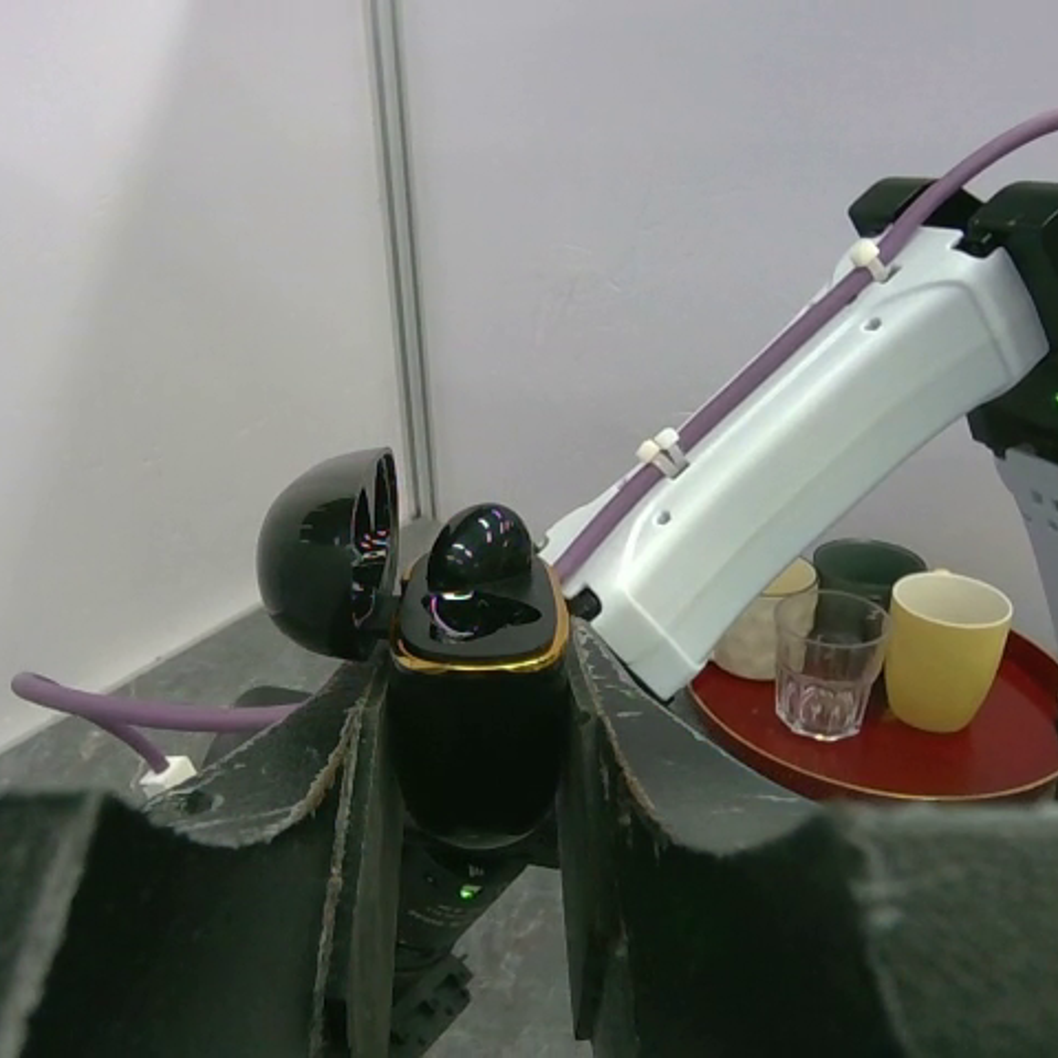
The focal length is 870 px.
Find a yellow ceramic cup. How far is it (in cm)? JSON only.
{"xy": [951, 616], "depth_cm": 64.1}
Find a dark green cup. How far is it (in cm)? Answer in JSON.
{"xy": [862, 567], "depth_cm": 73.2}
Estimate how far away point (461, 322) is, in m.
0.999
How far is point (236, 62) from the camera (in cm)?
78.0
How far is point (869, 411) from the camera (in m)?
0.283
